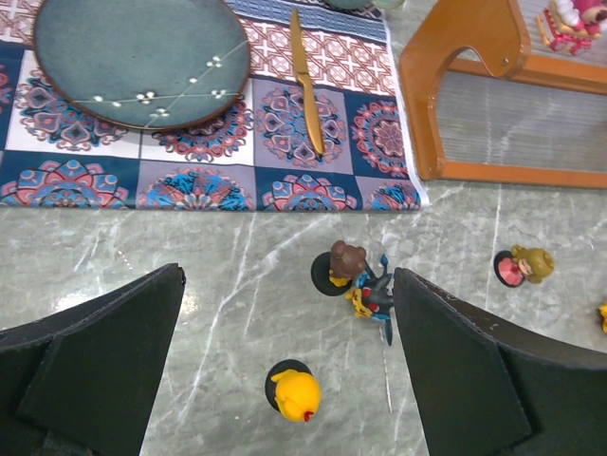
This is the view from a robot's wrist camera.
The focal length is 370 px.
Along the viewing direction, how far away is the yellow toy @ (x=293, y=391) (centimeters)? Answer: 29.2 cm
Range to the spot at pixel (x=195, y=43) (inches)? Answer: 16.5 in
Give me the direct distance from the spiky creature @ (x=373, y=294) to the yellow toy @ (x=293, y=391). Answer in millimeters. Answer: 109 mm
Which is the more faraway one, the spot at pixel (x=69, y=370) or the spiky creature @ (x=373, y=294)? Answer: the spiky creature @ (x=373, y=294)
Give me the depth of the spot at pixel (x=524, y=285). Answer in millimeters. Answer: 455 mm
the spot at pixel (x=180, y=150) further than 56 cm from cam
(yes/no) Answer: no
